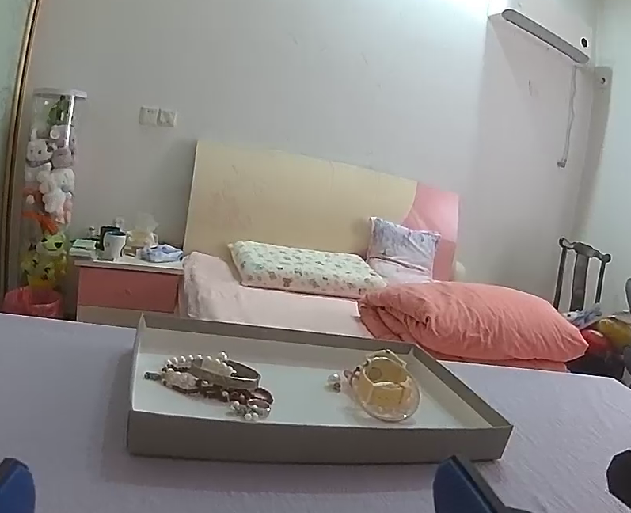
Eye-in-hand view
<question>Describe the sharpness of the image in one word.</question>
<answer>Soft</answer>
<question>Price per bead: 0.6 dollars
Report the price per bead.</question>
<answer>0.6 dollars</answer>
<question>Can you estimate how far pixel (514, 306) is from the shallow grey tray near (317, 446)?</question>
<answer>4.5 feet.</answer>
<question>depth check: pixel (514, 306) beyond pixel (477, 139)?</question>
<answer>No.</answer>
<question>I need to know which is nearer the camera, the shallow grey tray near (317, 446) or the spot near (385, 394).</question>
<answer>The shallow grey tray.</answer>
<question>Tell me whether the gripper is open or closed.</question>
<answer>The gripper is open.</answer>
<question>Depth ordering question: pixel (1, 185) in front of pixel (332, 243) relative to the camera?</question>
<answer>Yes.</answer>
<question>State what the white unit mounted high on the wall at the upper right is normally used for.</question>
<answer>It is normally used to cool or heat the air in a room.</answer>
